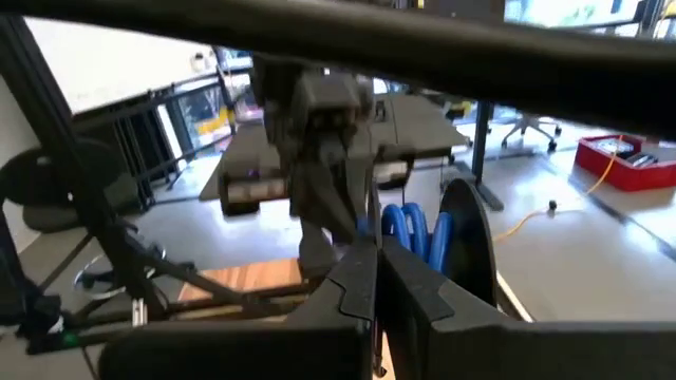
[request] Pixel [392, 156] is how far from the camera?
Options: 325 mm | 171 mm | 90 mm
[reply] 325 mm
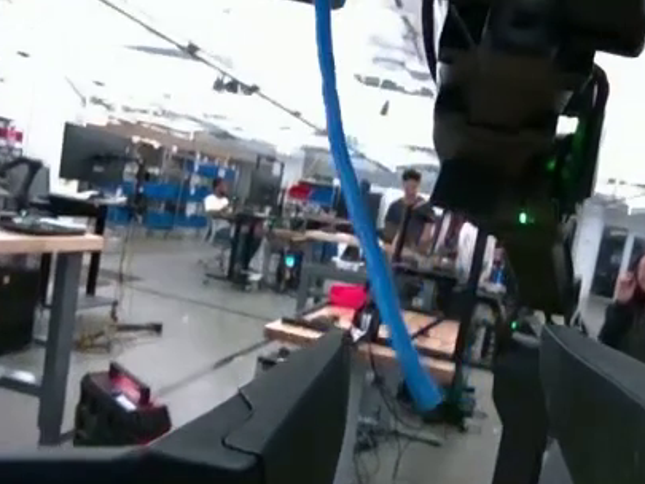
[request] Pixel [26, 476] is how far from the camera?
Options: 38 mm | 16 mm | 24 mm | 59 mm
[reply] 38 mm
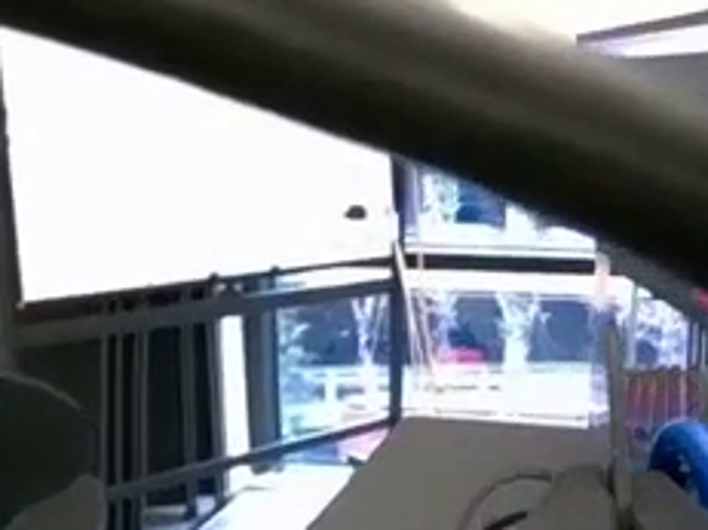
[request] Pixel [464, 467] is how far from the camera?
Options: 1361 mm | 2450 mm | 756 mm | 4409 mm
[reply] 1361 mm
